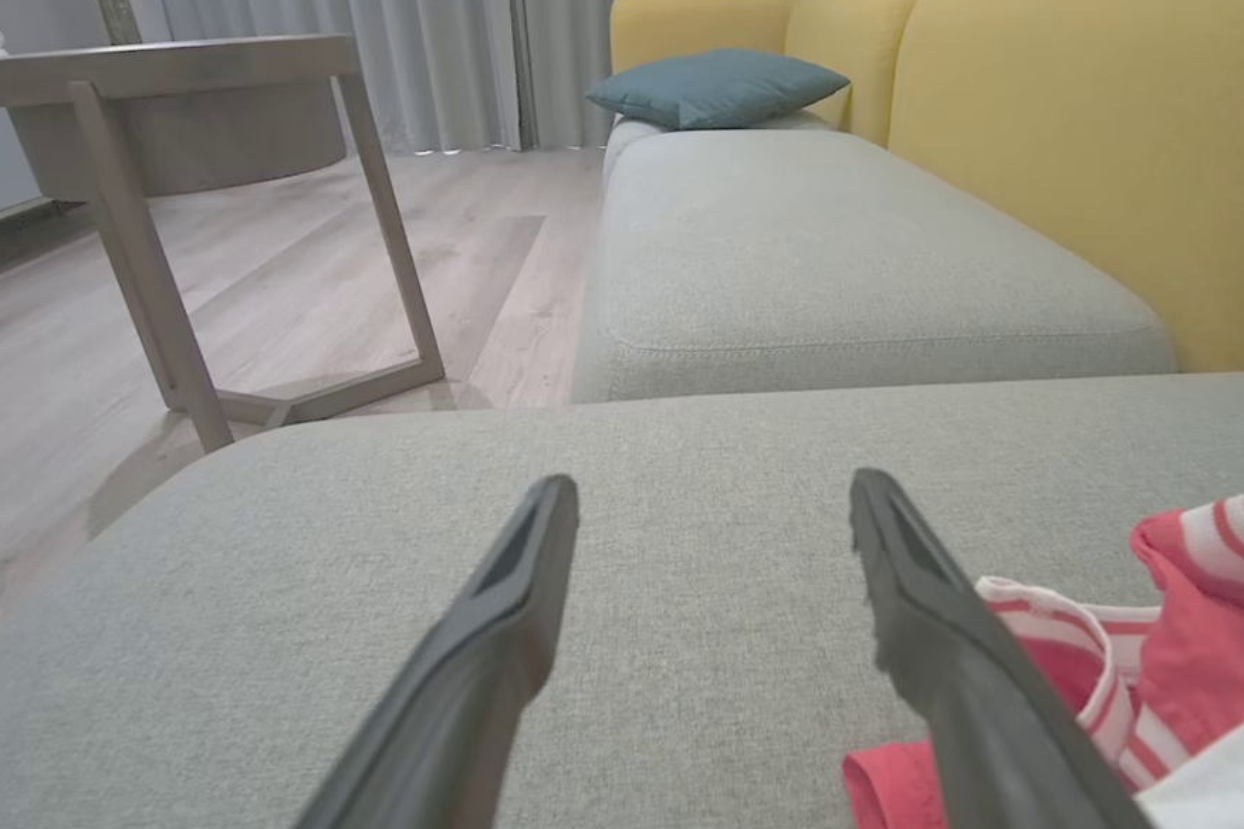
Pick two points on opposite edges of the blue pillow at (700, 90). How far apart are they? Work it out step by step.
Real span ≈ 65.3 cm
Endpoints: (585, 94), (846, 85)
Span in pixels = √((846 − 585)² + (94 − 85)²) = 261 px
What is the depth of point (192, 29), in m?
3.10
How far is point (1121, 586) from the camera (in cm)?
26.7
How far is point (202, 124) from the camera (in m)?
0.76
